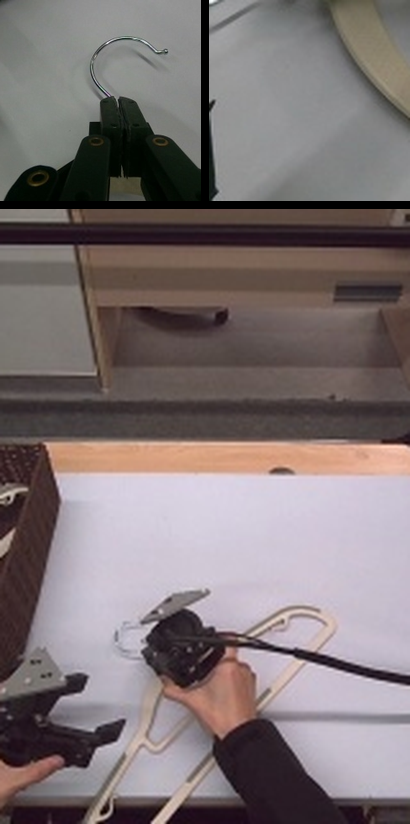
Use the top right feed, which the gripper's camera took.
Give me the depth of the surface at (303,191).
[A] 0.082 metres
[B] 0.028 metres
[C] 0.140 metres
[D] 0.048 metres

[C]

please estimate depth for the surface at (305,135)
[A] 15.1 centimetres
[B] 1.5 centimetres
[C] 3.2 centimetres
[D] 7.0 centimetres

[A]

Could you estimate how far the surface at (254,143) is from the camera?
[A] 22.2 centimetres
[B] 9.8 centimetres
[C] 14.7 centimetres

[C]

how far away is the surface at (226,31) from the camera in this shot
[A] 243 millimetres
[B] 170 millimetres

[B]

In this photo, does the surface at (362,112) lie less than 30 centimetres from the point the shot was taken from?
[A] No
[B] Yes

[B]

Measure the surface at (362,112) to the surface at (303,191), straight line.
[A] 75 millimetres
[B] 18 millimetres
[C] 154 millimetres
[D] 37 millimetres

[D]

